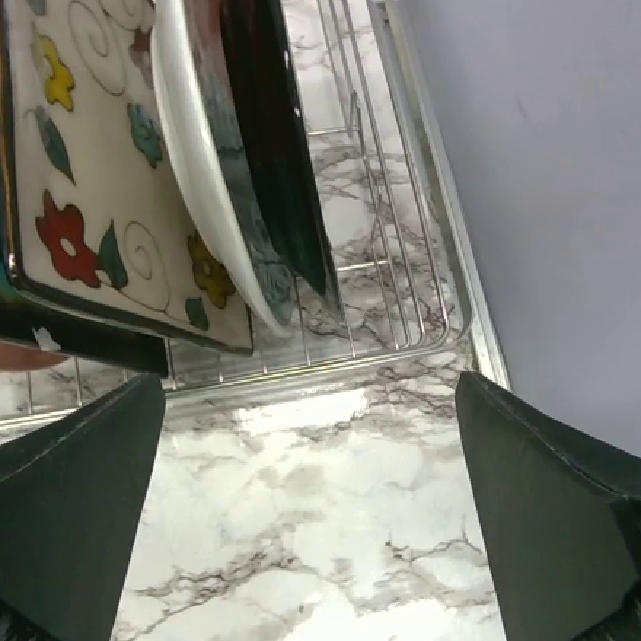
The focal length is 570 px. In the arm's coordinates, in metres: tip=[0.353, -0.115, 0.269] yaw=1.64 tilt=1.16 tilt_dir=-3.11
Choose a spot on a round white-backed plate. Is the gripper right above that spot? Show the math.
Round white-backed plate: at (188, 61)
Where the gripper would land: (290, 447)
Error right in the image ≈ -0.042 m
Error up in the image ≈ 0.123 m
Image right, in the arm's axes = (cos(yaw), sin(yaw)) = (cos(1.64), sin(1.64)) = (-0.069, 0.998)
Image up, in the arm's axes = (-sin(yaw), cos(yaw)) = (-0.998, -0.069)
Move = error right * image right + error up * image up = -0.042 * (-0.069, 0.998) + 0.123 * (-0.998, -0.069) = (-0.120, -0.050) m
Target = tip + move = (0.353, -0.115) + (-0.120, -0.050) = (0.233, -0.165) m
Distance to move = sqrt((-0.120)^2 + (-0.050)^2) = 0.130 m
Lined up (within 0.02 m)? 0.130 >= 0.02, so no
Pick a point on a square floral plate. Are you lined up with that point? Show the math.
Square floral plate: at (104, 242)
Where the gripper would land: (290, 447)
Error right in the image ≈ -0.077 m
Error up in the image ≈ 0.069 m
Image right, in the arm's axes = (cos(yaw), sin(yaw)) = (cos(1.64), sin(1.64)) = (-0.069, 0.998)
Image up, in the arm's axes = (-sin(yaw), cos(yaw)) = (-0.998, -0.069)
Move = error right * image right + error up * image up = -0.077 * (-0.069, 0.998) + 0.069 * (-0.998, -0.069) = (-0.064, -0.082) m
Target = tip + move = (0.353, -0.115) + (-0.064, -0.082) = (0.289, -0.197) m
Distance to move = sqrt((-0.064)^2 + (-0.082)^2) = 0.104 m
Lined up (within 0.02 m)? 0.104 >= 0.02, so no
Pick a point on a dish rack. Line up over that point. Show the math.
Dish rack: at (408, 278)
Where the gripper would land: (290, 447)
Error right in the image ≈ 0.087 m
Error up in the image ≈ 0.120 m
Image right, in the arm's axes = (cos(yaw), sin(yaw)) = (cos(1.64), sin(1.64)) = (-0.069, 0.998)
Image up, in the arm's axes = (-sin(yaw), cos(yaw)) = (-0.998, -0.069)
Move = error right * image right + error up * image up = 0.087 * (-0.069, 0.998) + 0.120 * (-0.998, -0.069) = (-0.126, 0.079) m
Target = tip + move = (0.353, -0.115) + (-0.126, 0.079) = (0.227, -0.036) m
Distance to move = sqrt((-0.126)^2 + 0.079^2) = 0.149 m
Lined up already (within 0.02 m)? 0.149 >= 0.02, so no
